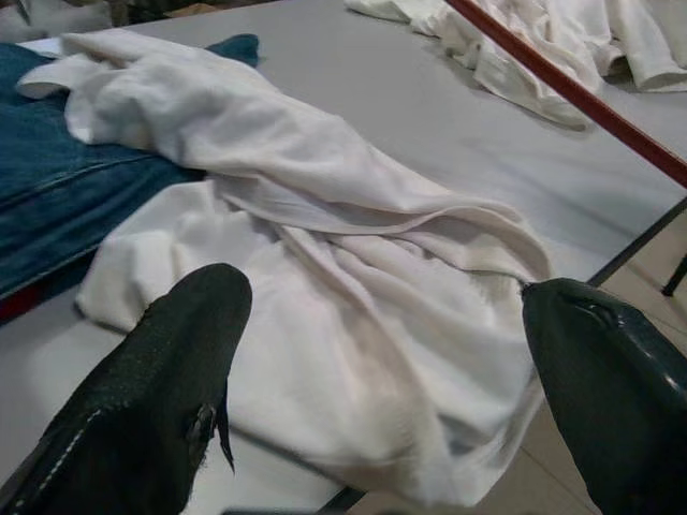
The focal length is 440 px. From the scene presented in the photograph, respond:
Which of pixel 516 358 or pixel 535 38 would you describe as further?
pixel 535 38

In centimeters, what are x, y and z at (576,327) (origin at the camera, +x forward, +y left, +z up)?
(7.8, -4.1, -1.2)

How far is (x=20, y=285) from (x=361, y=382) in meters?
0.136

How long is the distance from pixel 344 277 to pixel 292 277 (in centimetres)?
2.3

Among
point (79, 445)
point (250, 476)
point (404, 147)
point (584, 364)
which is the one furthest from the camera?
point (404, 147)

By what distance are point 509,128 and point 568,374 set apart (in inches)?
11.90

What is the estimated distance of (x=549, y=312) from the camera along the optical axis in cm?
8.8

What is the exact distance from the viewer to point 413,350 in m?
0.172

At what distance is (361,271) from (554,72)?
0.139m

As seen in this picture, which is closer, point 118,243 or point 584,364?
point 584,364

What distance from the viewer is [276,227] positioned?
0.212m

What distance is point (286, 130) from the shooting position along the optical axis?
22.2 centimetres

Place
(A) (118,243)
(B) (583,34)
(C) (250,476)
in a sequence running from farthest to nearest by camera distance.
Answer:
(B) (583,34)
(A) (118,243)
(C) (250,476)

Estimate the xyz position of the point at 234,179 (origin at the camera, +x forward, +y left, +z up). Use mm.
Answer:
(212, 56, 39)

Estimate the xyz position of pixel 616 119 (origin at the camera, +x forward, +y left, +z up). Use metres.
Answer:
(0.202, -0.126, 0.066)

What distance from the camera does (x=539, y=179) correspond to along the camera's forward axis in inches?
11.28

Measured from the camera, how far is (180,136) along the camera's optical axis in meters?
0.216

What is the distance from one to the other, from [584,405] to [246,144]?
0.187 m

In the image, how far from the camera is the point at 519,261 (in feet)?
0.709

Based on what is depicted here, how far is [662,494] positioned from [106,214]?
209 millimetres

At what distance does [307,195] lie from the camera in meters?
0.212

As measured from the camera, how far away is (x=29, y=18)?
0.981 meters

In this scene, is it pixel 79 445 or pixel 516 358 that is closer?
pixel 79 445
